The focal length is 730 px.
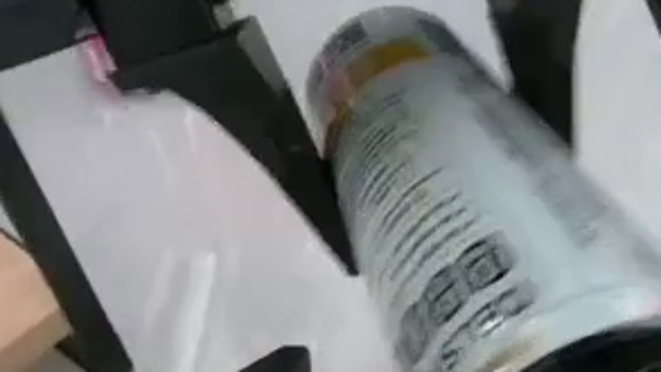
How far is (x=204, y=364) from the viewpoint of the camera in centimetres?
27.3

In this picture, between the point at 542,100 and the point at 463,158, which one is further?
the point at 542,100

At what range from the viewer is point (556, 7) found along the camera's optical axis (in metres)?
0.170

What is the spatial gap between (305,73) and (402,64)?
0.252 m

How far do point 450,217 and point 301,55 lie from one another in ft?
1.048

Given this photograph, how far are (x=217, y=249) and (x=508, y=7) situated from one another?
0.184m

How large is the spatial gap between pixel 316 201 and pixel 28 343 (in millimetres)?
113

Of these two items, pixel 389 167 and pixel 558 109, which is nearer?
pixel 389 167

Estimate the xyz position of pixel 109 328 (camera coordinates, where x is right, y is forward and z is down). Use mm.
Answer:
(-74, 256, 49)

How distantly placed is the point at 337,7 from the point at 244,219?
19.9cm

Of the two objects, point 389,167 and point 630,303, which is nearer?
point 630,303

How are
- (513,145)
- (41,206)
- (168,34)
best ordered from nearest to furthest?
(513,145) → (168,34) → (41,206)

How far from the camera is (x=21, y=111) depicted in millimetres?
414

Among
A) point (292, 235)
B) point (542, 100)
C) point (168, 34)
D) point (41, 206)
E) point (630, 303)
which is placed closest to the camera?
point (630, 303)

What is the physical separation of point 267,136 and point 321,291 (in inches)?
5.16

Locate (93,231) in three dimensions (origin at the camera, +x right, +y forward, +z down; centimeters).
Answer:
(-10.2, 33.6, 2.1)

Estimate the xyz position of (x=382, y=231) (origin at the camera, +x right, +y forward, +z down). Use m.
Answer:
(0.010, 0.142, 0.009)

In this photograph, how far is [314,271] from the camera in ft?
0.994

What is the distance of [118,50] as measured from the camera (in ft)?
0.523

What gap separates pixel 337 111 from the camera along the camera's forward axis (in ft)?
0.589

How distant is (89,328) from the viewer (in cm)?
24.9

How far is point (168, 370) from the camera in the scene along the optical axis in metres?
0.273

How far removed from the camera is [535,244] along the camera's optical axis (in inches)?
4.39
